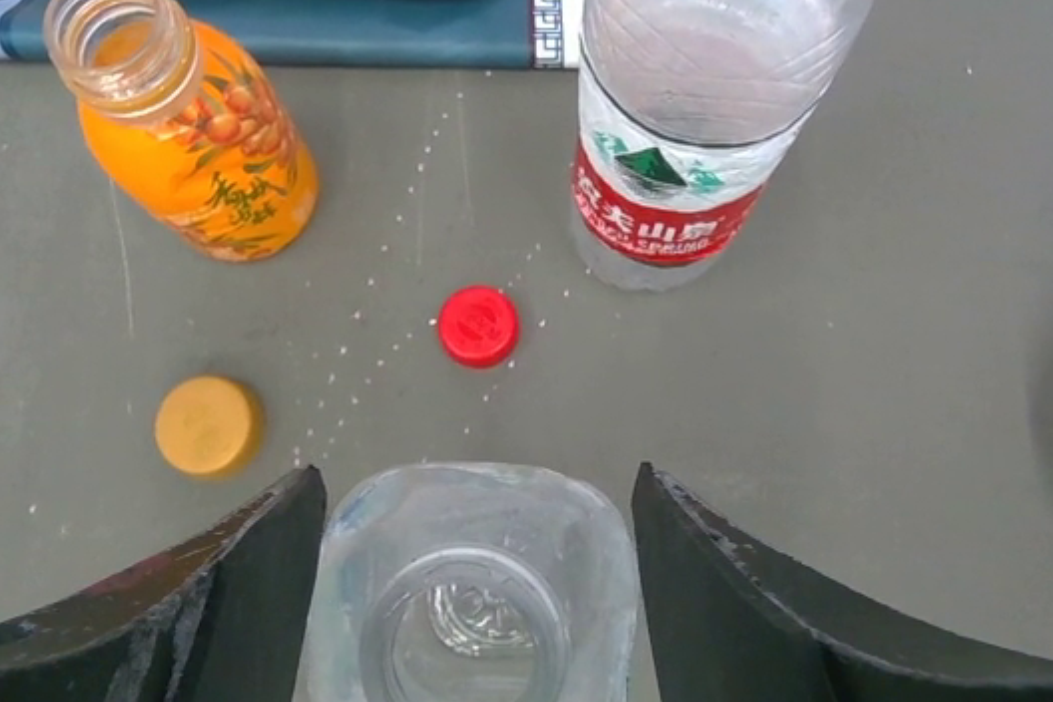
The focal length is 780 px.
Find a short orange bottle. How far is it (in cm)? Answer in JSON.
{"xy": [190, 112], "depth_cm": 24.0}
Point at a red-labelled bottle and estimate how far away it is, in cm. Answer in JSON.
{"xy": [699, 94], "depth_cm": 17.5}
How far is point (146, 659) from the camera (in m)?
0.071
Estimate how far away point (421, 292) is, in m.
0.319
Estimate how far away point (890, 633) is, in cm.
7.7
